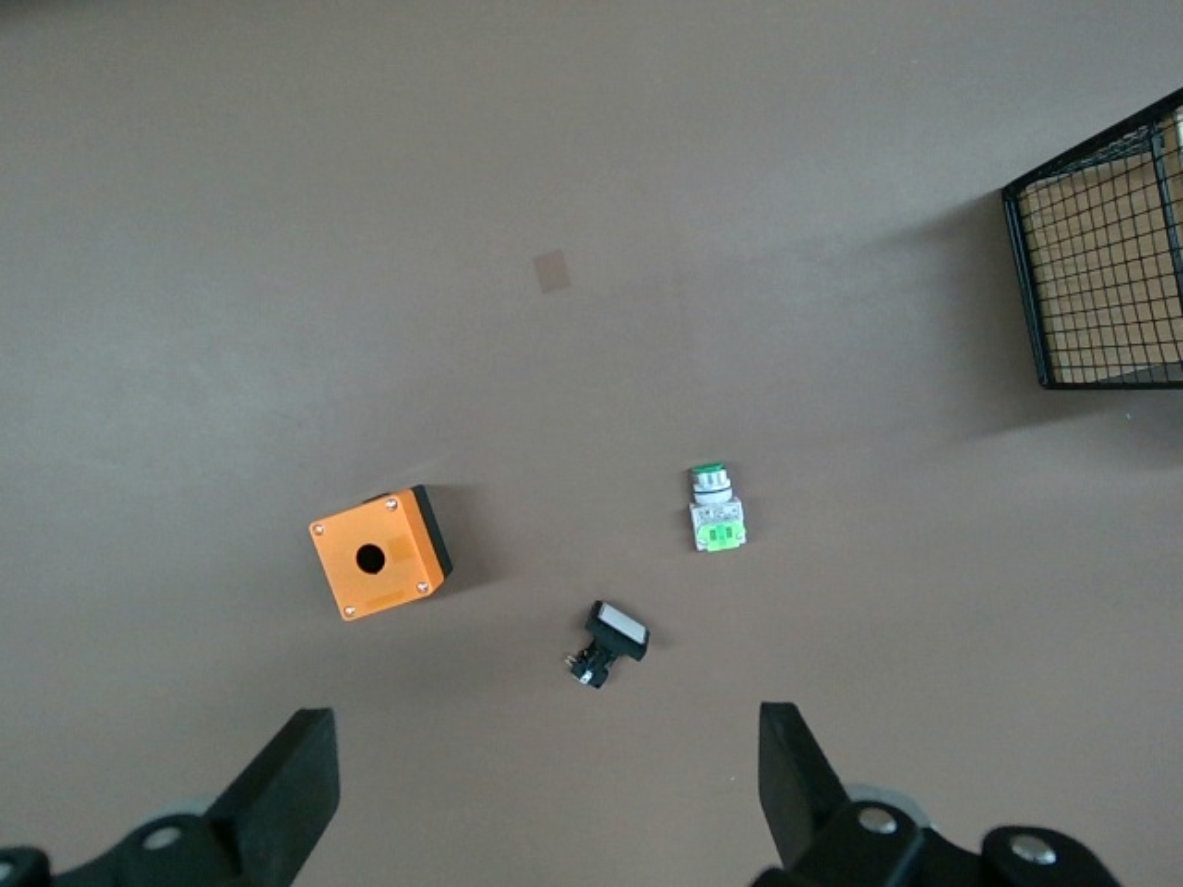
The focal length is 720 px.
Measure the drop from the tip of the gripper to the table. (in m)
0.406
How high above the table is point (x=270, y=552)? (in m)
0.000
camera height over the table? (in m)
0.564
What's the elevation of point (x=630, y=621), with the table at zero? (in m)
0.016
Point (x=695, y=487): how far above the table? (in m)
0.019
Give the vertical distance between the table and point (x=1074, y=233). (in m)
0.016
